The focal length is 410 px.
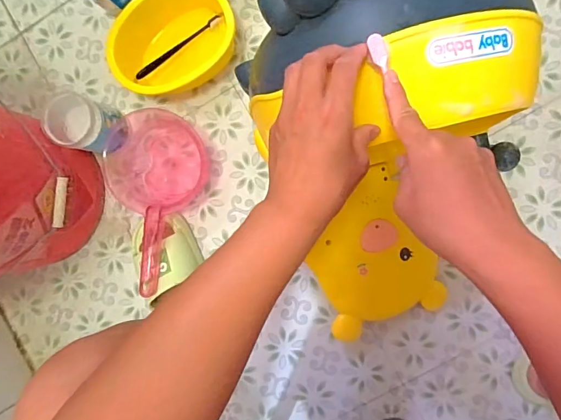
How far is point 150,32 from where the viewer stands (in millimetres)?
724

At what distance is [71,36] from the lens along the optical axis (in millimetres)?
795

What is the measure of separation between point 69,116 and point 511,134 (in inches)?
28.84

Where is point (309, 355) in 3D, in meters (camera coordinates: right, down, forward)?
(0.052, 0.258, 0.728)

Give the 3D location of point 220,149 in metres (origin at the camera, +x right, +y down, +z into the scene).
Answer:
(-0.105, -0.108, 0.746)

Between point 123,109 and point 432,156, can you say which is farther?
point 123,109

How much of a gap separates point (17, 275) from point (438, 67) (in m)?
0.84

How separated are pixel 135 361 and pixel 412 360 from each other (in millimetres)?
577

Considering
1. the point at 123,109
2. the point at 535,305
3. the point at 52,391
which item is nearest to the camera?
the point at 535,305

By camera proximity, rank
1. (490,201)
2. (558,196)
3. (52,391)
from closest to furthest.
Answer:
1. (490,201)
2. (52,391)
3. (558,196)

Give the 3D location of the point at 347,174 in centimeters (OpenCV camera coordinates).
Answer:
(4.9, -2.6, 29.5)

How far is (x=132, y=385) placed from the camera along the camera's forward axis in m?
0.24

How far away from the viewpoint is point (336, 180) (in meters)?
0.29

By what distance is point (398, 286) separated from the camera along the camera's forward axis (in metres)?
0.64

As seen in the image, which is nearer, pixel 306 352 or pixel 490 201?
pixel 490 201

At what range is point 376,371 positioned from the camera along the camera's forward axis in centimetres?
71.5

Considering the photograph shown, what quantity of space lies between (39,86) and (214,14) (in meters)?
0.36

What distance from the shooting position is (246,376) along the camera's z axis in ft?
2.47

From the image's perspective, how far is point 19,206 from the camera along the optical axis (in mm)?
578

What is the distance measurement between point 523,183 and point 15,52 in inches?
37.22

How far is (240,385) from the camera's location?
74.8 cm

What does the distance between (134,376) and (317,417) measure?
58.0 cm

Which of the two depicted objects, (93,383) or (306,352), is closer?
(93,383)
